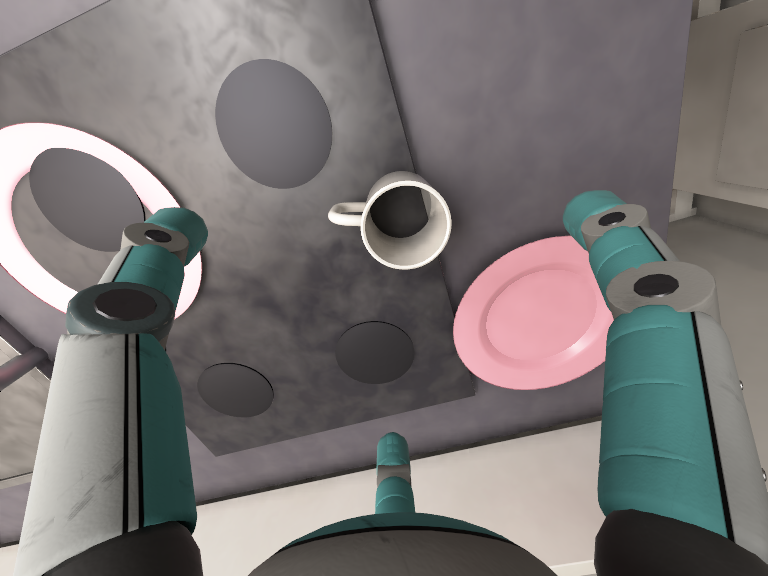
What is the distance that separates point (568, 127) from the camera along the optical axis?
33.5cm

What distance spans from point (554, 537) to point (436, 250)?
0.437 m

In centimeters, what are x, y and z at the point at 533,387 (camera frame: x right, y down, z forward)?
(24.3, 16.2, 49.4)

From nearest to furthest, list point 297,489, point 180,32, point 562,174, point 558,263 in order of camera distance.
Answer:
point 180,32
point 562,174
point 558,263
point 297,489

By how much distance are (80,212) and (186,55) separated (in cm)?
22.3

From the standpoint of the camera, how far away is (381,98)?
0.310m

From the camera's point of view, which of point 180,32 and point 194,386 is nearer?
point 180,32

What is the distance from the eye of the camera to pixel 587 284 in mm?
421

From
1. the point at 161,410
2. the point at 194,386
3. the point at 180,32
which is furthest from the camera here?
the point at 194,386

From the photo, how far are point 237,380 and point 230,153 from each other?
335 mm

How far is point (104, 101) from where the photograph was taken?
309mm

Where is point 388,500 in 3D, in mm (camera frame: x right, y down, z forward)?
(2, 113, 161)

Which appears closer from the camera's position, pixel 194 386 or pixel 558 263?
pixel 558 263

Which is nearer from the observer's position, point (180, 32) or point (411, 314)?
point (180, 32)

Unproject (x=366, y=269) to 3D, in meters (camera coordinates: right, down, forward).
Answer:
(-0.023, -0.024, 0.399)

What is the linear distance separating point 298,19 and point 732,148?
1230mm

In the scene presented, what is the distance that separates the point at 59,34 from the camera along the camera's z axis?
0.284 metres

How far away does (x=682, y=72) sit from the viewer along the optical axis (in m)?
0.313

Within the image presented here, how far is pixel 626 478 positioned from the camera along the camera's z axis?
0.176ft

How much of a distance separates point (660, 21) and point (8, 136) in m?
0.667

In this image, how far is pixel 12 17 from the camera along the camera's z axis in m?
0.288

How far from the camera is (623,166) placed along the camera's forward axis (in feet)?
1.163

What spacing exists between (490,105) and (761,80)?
98.8cm
